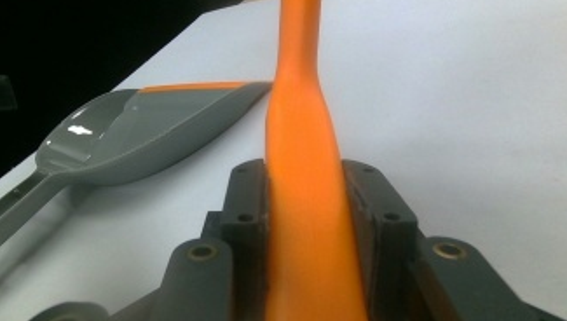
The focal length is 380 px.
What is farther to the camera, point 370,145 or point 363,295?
point 370,145

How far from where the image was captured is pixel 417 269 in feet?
0.23

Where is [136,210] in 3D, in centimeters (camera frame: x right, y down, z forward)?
(-9.4, 3.2, 23.7)

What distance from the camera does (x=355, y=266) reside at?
0.265ft

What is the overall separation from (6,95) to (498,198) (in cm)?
29.4

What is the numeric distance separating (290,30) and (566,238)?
112mm

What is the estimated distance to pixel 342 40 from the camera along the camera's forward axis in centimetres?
30.9

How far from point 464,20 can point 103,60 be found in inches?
32.19

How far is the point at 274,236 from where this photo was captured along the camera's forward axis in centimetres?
8.5

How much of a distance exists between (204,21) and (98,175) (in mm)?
344

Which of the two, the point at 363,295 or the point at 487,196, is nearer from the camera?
the point at 363,295

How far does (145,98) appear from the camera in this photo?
0.37 meters

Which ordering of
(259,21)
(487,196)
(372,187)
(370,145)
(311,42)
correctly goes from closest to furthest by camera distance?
(372,187) → (311,42) → (487,196) → (370,145) → (259,21)

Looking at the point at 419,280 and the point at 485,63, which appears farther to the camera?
the point at 485,63

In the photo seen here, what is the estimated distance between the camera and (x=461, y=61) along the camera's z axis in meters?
0.23

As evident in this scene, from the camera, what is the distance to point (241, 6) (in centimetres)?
50.8

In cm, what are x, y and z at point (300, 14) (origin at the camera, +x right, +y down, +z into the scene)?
(0.5, -4.2, 11.1)

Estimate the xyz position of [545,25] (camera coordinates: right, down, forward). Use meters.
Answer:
(0.148, -0.077, 0.221)

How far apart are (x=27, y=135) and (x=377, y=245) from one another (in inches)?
34.05

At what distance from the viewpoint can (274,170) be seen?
0.309 ft

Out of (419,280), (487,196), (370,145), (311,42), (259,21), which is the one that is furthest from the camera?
(259,21)

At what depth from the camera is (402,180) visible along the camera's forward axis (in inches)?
6.82

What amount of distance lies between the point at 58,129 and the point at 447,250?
33.3 centimetres
